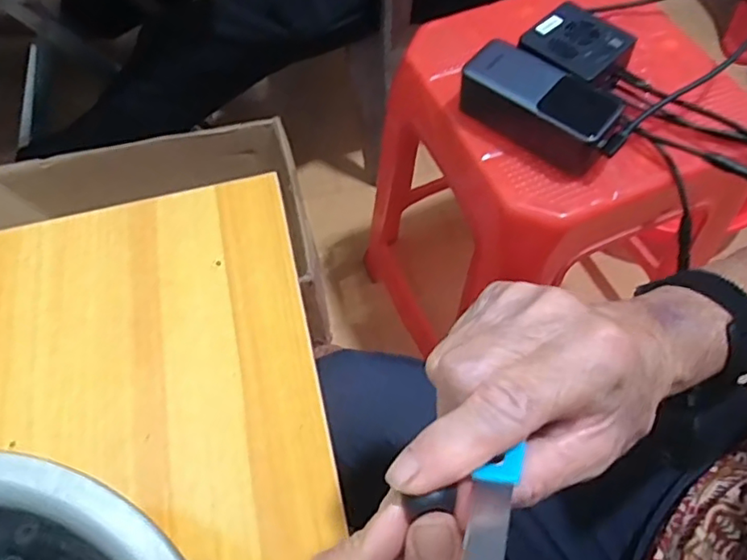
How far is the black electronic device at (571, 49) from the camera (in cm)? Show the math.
Edges: (538, 21), (625, 68)
Actual size ≈ 8.7 cm
Size in the image = √((625 - 538)² + (68 - 21)²) = 99 px
Focal length ≈ 590 px
Distance = focal length · actual size / size in the image = 590 · 8.7 / 99 = 51.8 cm
